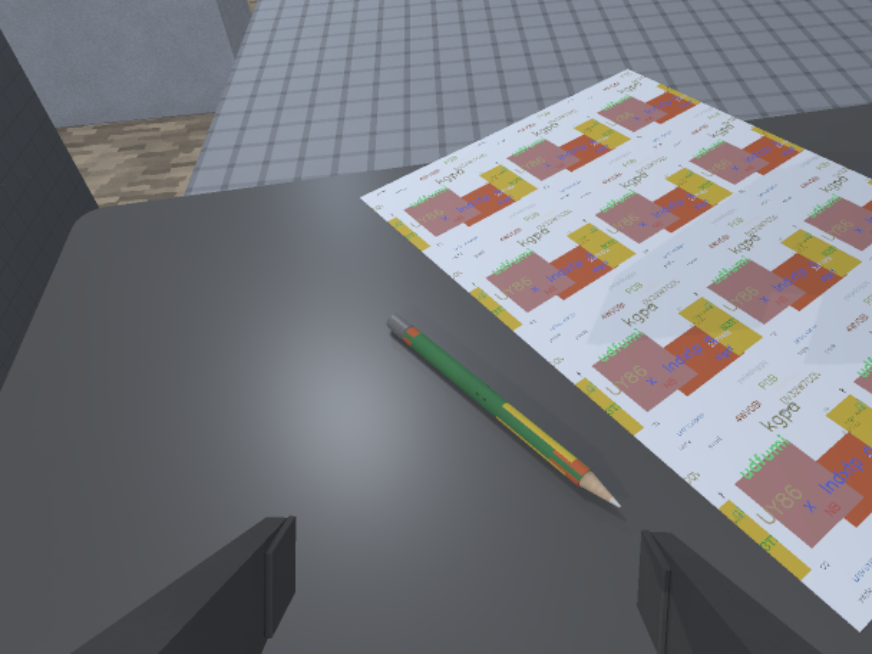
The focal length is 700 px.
axial distance tip to the spot at pixel x=91, y=615 (centimeters): 8.1
axial distance tip to the sheet of paper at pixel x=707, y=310 (centimeters): 17.1
axial distance tip to the pen (centimeters): 12.8
axial distance tip to the spot at pixel x=498, y=618 (centimeters): 7.4
axial distance tip to the spot at pixel x=844, y=162 (centimeters): 24.9
end effector centering move for the spot at pixel x=844, y=162 (centimeters): right 20.0, up 10.7
lateral correction for the sheet of paper (centimeters): right 10.4
